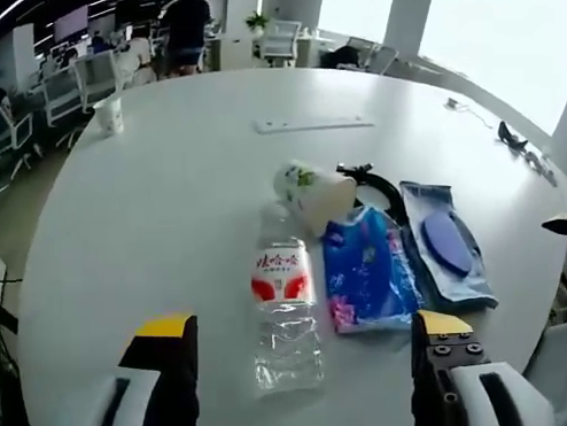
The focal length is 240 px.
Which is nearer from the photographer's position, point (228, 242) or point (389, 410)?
point (389, 410)

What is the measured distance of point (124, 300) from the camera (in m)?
0.199

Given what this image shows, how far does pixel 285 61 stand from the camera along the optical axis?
2815 mm

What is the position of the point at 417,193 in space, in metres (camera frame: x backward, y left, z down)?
(-0.331, -0.204, -0.030)

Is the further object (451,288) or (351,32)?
(351,32)

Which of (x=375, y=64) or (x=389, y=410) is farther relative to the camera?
(x=375, y=64)

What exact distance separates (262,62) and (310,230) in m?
3.101

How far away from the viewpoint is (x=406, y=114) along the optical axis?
2.123ft

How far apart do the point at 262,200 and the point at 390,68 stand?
8.855ft

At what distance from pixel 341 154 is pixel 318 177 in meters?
0.188

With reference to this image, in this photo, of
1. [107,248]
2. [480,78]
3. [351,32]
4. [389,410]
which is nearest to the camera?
[389,410]

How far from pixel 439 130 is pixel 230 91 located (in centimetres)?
63.7

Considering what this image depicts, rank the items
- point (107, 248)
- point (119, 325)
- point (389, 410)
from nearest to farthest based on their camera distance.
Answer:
point (389, 410)
point (119, 325)
point (107, 248)

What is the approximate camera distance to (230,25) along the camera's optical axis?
3.818m

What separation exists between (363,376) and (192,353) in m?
0.160

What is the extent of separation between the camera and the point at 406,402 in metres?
0.147

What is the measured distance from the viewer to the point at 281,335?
0.152 meters

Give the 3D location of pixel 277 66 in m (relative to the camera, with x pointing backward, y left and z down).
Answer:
(-2.823, 0.108, -1.956)

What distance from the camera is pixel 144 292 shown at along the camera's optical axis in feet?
0.690

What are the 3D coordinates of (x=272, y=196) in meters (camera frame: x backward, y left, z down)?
(-0.323, 0.014, -0.021)

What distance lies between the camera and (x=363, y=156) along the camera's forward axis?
1.374ft

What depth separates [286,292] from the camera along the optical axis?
170 millimetres

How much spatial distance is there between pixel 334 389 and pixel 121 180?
1.316ft
